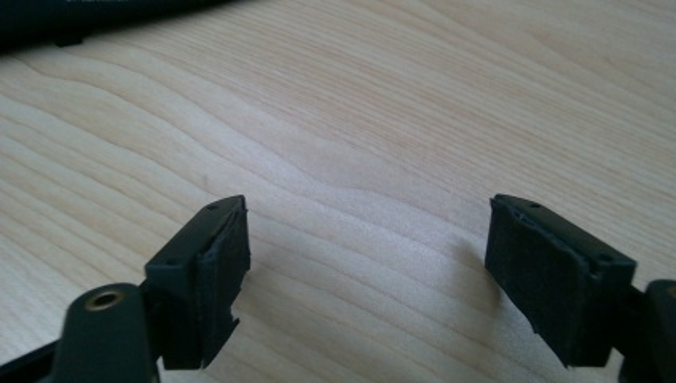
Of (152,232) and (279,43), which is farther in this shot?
(279,43)

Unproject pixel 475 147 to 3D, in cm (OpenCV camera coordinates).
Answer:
(5.1, -1.6, 12.8)

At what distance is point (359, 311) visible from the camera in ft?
0.329

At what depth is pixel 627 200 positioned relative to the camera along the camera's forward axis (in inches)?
4.61

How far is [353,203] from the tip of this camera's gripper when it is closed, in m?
0.006

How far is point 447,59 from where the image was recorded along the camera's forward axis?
0.492ft

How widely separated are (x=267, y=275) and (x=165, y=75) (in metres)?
0.099

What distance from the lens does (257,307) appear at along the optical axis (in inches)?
3.98

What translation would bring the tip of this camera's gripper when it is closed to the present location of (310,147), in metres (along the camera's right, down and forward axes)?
(-0.019, -0.023, 0.016)

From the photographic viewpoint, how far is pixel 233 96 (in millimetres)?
140

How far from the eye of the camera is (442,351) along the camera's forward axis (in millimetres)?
95

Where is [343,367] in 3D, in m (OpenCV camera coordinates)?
(0.002, 0.048, 0.093)

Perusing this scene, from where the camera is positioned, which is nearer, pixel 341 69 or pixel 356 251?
pixel 356 251

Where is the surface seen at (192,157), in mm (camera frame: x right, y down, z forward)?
(-53, -12, 126)

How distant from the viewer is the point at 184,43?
15.6 cm

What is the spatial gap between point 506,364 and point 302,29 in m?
0.152

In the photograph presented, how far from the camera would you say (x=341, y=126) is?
133mm

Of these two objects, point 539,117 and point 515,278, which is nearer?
point 515,278

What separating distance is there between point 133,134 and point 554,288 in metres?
0.142

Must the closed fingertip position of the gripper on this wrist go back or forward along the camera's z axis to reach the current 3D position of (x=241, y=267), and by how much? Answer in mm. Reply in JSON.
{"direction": "back", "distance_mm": 30}

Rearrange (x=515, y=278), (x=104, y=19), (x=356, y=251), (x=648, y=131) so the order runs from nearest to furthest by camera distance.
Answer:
(x=515, y=278), (x=356, y=251), (x=648, y=131), (x=104, y=19)

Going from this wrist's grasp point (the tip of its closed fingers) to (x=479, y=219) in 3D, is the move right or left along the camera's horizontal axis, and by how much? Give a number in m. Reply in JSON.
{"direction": "right", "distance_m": 0.038}

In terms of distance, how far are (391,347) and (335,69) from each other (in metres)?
0.109

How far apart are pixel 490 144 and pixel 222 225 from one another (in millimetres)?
101

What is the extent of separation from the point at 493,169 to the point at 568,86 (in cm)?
5.7

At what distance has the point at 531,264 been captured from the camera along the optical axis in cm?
7.4

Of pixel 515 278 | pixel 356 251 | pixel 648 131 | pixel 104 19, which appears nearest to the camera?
pixel 515 278
